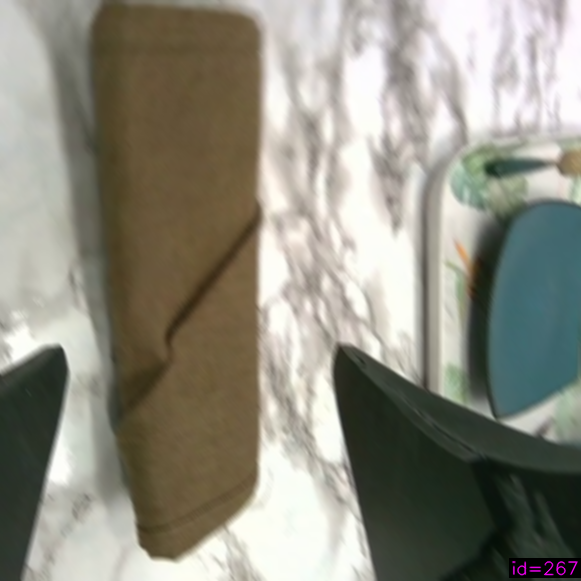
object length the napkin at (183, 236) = 24.4 cm.
